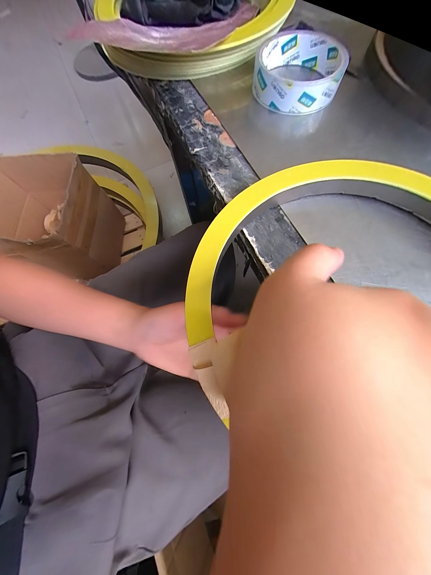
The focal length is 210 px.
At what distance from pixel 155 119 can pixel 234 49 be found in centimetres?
36.2

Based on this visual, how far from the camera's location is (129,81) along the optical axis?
1.504ft

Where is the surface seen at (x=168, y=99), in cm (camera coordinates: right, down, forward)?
(-5.2, -20.8, 22.8)

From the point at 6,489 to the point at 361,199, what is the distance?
41.0cm

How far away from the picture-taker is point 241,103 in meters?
0.253

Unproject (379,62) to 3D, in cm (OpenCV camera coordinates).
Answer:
(17.0, -23.3, 21.4)

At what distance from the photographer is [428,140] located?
196 millimetres

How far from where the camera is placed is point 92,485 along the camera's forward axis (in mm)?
218

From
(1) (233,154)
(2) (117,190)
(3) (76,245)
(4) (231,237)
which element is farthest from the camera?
(2) (117,190)

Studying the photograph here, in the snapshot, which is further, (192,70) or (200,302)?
(192,70)

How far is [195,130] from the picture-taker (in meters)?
0.211

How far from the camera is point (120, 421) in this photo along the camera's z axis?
0.257m

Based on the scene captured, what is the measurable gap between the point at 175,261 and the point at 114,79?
1.585 m

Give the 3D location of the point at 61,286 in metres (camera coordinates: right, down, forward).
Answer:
(-0.187, -0.001, 0.250)

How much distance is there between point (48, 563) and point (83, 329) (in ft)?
0.751

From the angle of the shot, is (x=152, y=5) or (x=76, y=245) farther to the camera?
(x=76, y=245)

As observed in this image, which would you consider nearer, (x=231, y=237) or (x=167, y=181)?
(x=231, y=237)

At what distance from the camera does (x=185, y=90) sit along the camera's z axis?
229 millimetres

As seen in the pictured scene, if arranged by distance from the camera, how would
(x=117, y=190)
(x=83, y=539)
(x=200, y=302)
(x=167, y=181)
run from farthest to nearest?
(x=167, y=181) > (x=117, y=190) > (x=83, y=539) > (x=200, y=302)

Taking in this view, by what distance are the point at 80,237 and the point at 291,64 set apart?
0.661m

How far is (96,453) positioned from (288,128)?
16.71 inches

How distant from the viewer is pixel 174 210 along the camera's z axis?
3.352 ft

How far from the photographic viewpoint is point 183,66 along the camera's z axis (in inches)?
8.74
